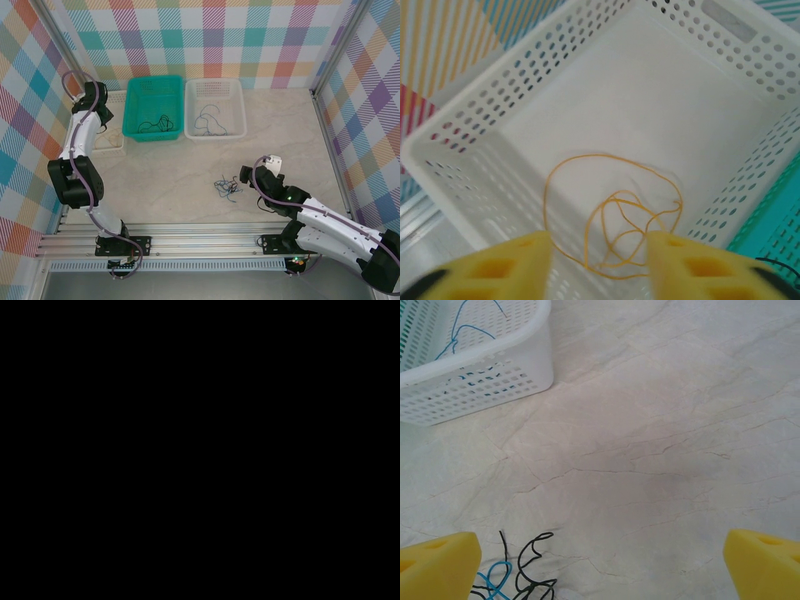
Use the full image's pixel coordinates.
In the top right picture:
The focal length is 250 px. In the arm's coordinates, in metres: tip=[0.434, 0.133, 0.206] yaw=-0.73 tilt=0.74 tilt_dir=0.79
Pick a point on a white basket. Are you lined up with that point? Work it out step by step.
White basket: at (475, 125)
Going straight down, the gripper lands at: (589, 229)
Offset right in the picture ≈ -0.122 m
Offset up in the picture ≈ 0.107 m
Picture right, in the arm's axes = (cos(yaw), sin(yaw)) = (cos(-0.73), sin(-0.73)) = (0.745, -0.667)
Picture up, in the arm's axes = (-sin(yaw), cos(yaw)) = (0.667, 0.745)
Move = offset right × picture right + offset up × picture up = -0.122 × (0.745, -0.667) + 0.107 × (0.667, 0.745) = (-0.020, 0.161) m
Target = tip + move = (0.434, 0.133) + (-0.020, 0.161) = (0.414, 0.294) m
Length of the move = √((-0.020)² + 0.161²) = 0.162 m
Lined up (within 0.02 m)? 0.162 ≥ 0.02, so no
